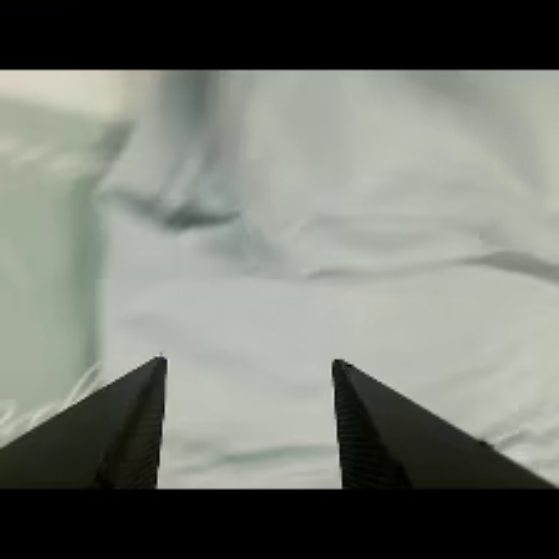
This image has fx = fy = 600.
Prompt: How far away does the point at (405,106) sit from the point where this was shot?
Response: Roughly 250 mm.

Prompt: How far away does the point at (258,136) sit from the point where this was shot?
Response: Roughly 230 mm.

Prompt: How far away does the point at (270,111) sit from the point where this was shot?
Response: Roughly 226 mm.

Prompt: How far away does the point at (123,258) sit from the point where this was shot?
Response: Roughly 233 mm.

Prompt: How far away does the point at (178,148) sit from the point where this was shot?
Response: Roughly 218 mm.

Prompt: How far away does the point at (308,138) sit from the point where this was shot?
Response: Roughly 239 mm.

